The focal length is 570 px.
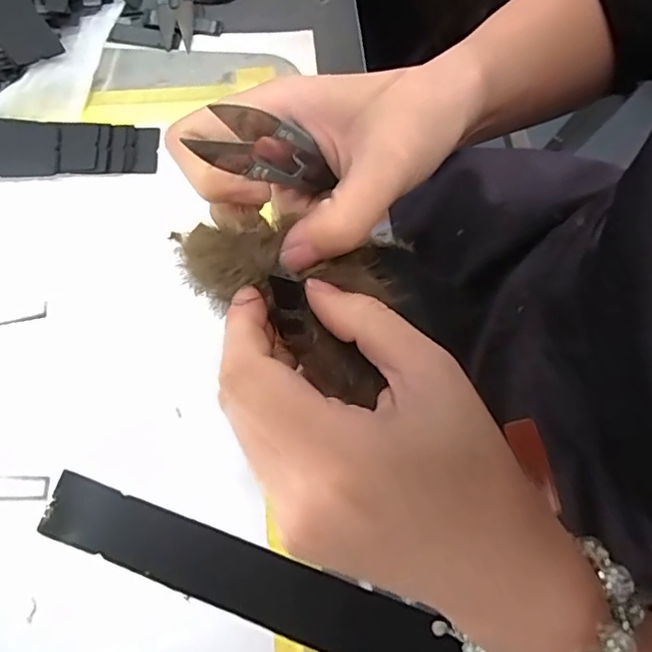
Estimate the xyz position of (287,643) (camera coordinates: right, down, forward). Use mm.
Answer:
(-19, 140, 274)

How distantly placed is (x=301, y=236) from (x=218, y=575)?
0.167m

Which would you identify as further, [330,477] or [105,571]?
[105,571]

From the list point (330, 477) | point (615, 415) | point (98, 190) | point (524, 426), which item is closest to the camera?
point (330, 477)

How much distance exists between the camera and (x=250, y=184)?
0.621 ft

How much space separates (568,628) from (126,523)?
18.5 centimetres

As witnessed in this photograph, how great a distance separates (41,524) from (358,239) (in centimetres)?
20.3

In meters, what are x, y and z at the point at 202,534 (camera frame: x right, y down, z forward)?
(-0.059, 0.096, 0.275)

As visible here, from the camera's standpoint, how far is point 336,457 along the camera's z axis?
6.13 inches

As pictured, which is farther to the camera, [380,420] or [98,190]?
[98,190]

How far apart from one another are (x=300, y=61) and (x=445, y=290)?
204 mm

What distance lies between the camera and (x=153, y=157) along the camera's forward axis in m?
0.315

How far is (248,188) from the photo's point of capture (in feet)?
0.623

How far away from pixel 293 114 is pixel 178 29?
0.654ft

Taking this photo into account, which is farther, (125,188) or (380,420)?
(125,188)

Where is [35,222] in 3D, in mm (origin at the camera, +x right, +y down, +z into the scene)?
(-162, -57, 300)

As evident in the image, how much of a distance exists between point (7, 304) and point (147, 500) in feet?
0.412

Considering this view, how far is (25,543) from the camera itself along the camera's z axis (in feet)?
0.881

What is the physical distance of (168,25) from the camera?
335mm

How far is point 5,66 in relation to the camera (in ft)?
0.997

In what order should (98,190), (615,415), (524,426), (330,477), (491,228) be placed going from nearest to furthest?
(330,477)
(98,190)
(615,415)
(524,426)
(491,228)

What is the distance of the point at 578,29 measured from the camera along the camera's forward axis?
0.300 meters

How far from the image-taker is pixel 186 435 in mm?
286
